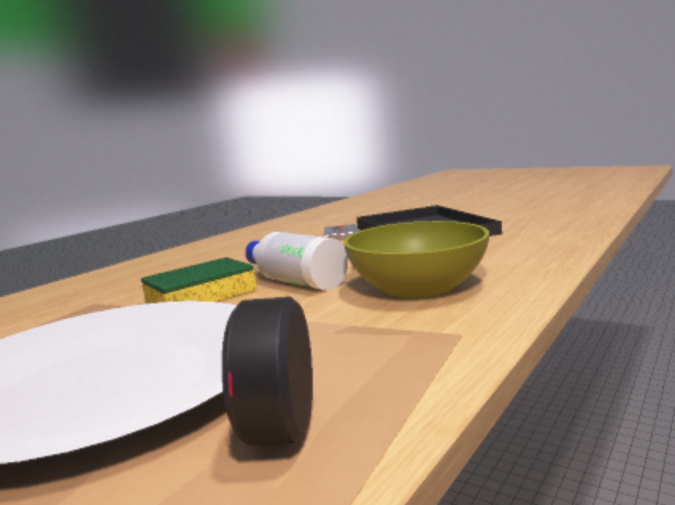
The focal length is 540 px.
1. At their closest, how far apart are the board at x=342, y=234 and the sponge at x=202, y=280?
21 cm
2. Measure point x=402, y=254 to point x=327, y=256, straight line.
12 cm
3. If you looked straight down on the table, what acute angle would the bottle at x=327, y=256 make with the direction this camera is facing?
44 deg
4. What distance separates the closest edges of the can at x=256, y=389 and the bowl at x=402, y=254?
17 cm
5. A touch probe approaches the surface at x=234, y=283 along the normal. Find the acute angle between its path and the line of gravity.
89 deg
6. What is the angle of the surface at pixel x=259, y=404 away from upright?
1 deg
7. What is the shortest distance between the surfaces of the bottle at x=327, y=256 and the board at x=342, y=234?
16 cm
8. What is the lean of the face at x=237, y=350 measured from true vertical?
41 deg
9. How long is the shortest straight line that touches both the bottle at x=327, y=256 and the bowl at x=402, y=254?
1 cm
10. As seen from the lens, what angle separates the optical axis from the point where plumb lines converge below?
77 deg
